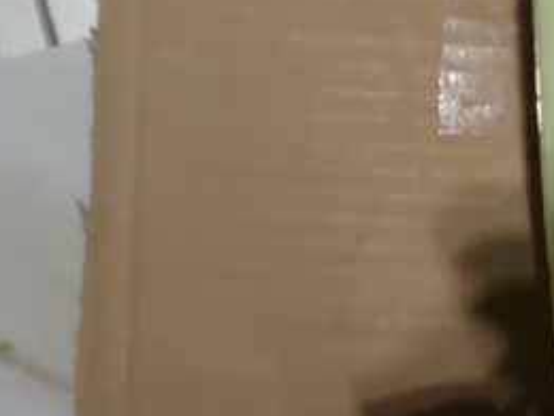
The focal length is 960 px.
[request] For this image, determine the depth of the cardboard located at 275,225.
(a) 0.17 m (b) 0.30 m (c) 0.05 m (d) 0.09 m
[reply] (b) 0.30 m
[request] How far does the spot at pixel 384,75 lie from the point of view of this shot?
(a) 0.60 m (b) 0.29 m
[reply] (b) 0.29 m
[request] The spot at pixel 62,58 is how far from the camera?
(a) 0.19 m (b) 0.11 m (c) 0.07 m (d) 0.31 m
[reply] (d) 0.31 m
[request] What is the direct line distance between the cardboard located at 275,225 and the spot at pixel 527,9?
(a) 0.10 m (b) 0.18 m
[reply] (a) 0.10 m
[request] Estimate depth: the spot at pixel 527,9.
(a) 0.51 m (b) 0.16 m (c) 0.91 m (d) 0.29 m
[reply] (d) 0.29 m
